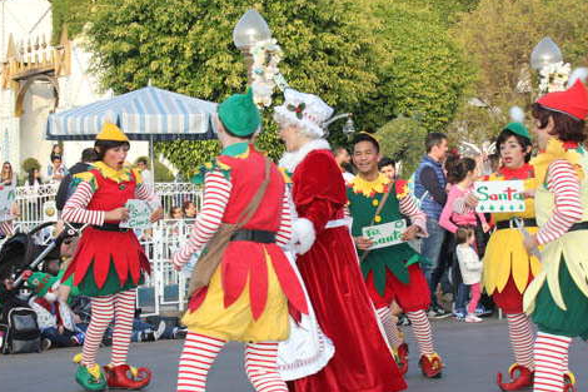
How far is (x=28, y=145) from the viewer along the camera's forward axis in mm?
40071

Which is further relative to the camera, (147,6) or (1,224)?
(147,6)

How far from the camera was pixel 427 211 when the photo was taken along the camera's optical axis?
1296 cm

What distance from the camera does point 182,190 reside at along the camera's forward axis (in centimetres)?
1837

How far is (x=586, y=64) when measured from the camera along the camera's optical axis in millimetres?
34078

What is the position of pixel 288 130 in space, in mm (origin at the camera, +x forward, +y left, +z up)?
(6887, 34, 390)

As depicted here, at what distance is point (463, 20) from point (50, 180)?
76.3 feet

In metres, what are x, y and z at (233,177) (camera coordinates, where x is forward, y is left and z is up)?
(5.54, 0.29, 0.09)

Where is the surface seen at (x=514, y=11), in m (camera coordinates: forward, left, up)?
(39.62, -7.63, 6.35)

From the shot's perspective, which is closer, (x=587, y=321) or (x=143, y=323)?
(x=587, y=321)

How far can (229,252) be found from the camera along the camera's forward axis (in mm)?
5608

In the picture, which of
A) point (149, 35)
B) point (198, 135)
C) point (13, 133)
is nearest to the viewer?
point (198, 135)

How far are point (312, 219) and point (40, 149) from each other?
34703 millimetres

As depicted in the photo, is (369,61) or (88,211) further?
(369,61)

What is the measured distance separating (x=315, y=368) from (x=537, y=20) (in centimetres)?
3427

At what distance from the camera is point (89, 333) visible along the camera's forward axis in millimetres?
8444

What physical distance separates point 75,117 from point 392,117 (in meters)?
21.4

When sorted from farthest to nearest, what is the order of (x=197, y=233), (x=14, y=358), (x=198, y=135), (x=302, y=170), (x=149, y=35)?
(x=149, y=35) → (x=198, y=135) → (x=14, y=358) → (x=302, y=170) → (x=197, y=233)

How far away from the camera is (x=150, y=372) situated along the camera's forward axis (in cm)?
912

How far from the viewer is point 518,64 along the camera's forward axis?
3899cm

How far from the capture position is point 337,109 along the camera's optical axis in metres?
32.0

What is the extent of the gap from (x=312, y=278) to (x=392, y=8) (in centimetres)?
3078

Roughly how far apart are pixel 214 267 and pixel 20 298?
6322mm
